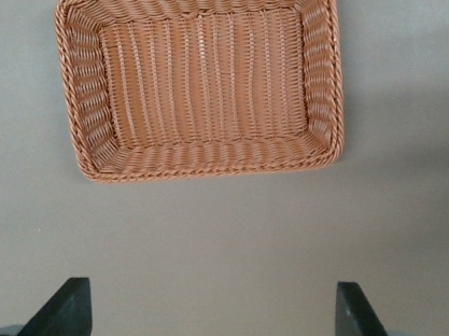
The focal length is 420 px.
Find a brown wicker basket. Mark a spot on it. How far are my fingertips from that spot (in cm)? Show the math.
Where the fingertips would meet: pixel (214, 304), depth ≈ 16.4 cm
Brown wicker basket: pixel (197, 77), depth ≈ 57.5 cm
Ahead = object depth - fingertip depth = 57.5 - 16.4 = 41.1 cm
Right of the fingertips ≈ -4.8 cm
Down from the fingertips ≈ -15.8 cm
Distance = √(ahead² + right² + down²) = √(41.1² + (-4.8)² + (-15.8)²) = 44.3 cm
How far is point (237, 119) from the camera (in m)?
0.584
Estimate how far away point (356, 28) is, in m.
0.564
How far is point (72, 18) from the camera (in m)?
0.521
